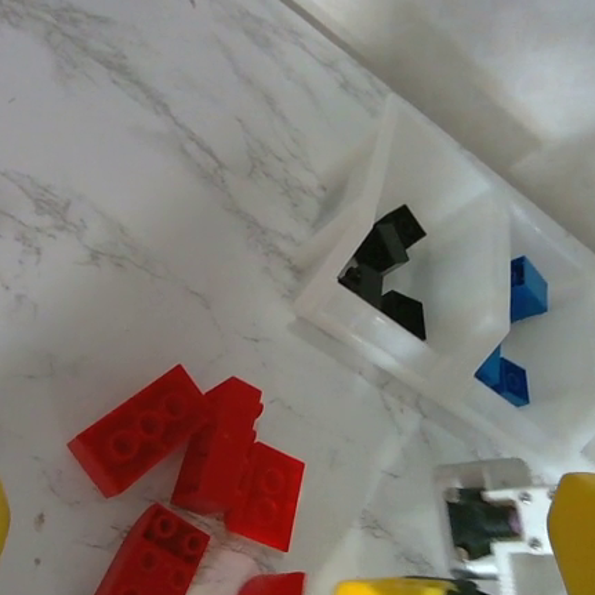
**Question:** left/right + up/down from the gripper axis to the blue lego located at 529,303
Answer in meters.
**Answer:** Right: 0.202 m, down: 0.123 m.

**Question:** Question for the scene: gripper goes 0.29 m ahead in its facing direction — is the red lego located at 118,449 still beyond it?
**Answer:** No.

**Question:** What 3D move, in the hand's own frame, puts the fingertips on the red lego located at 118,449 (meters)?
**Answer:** Left: 0.072 m, down: 0.095 m, forward: 0.116 m.

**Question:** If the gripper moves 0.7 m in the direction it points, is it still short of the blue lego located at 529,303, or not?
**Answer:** No.

